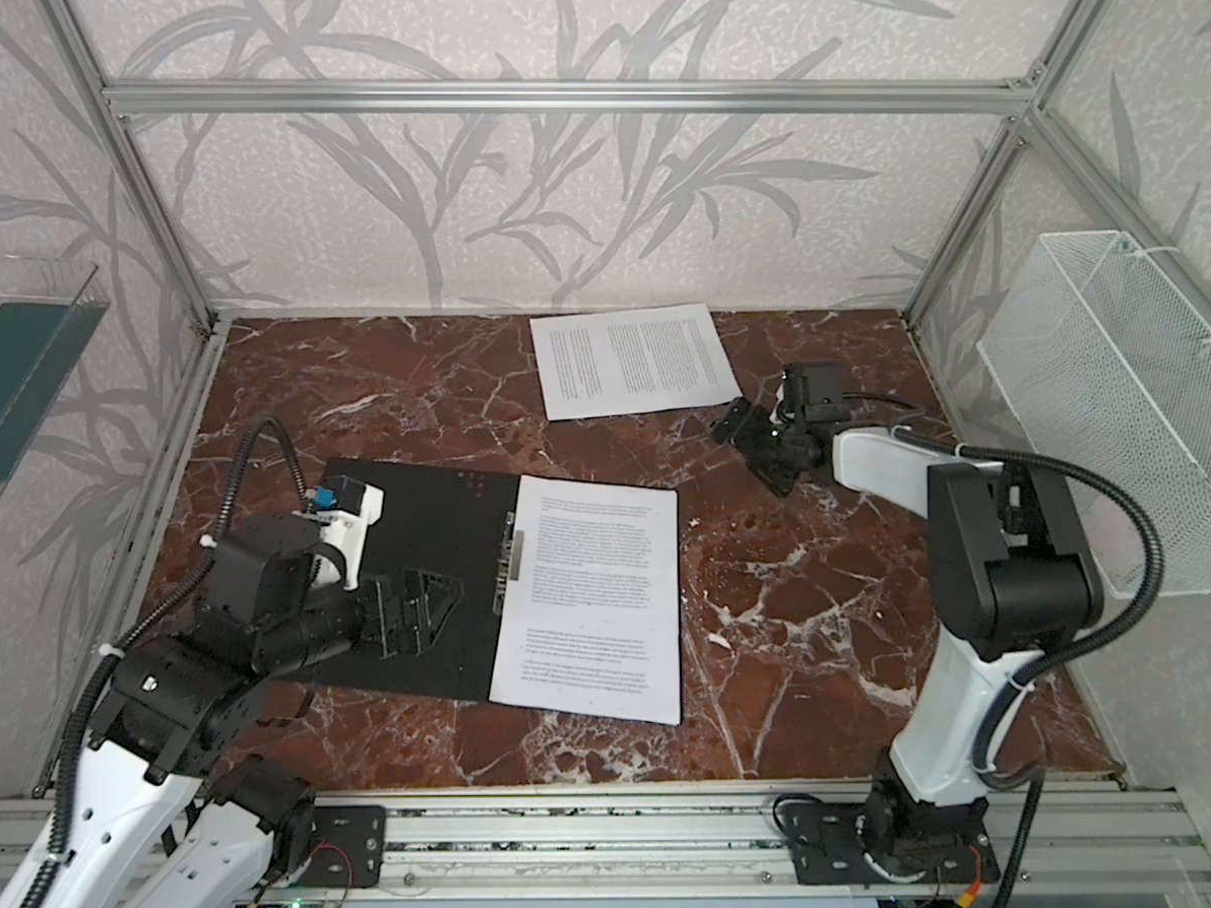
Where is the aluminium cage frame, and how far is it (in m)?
(336, 813), 0.770 m
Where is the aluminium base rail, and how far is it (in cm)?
(707, 844), 76.8 cm
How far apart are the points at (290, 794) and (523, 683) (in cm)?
28.3
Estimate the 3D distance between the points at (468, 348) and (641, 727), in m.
0.612
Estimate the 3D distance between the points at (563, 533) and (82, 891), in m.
0.639
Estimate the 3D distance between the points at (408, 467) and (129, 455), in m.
0.399
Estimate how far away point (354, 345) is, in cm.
120.0
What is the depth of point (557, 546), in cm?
97.0
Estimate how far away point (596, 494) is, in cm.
102.0
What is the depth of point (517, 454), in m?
1.068
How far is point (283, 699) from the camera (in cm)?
85.3
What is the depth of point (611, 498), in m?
1.004
